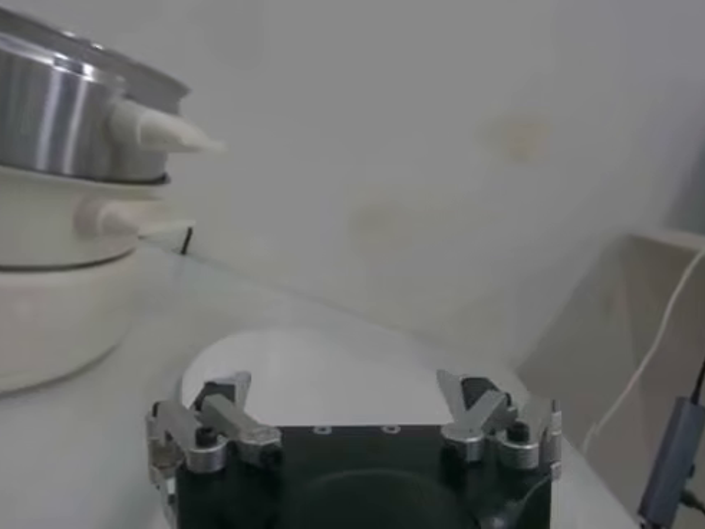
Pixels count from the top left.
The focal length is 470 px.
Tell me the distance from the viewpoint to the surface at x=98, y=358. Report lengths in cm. roughly 36.3 centimeters
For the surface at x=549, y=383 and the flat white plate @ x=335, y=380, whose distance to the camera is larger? the surface at x=549, y=383
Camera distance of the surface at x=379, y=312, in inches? roughly 29.0 inches
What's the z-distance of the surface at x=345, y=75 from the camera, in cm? roughly 67.3 centimeters
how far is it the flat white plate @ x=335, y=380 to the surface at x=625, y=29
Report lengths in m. roughly 0.636 meters
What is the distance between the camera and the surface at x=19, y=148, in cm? roughly 23.3 centimeters
